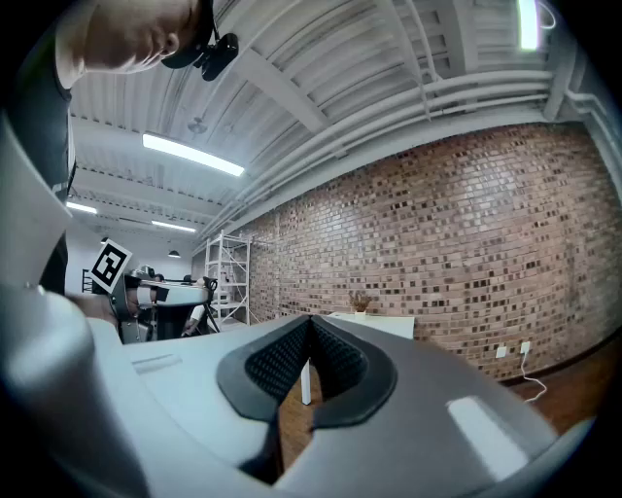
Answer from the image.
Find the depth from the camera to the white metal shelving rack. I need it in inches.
112.0 in.

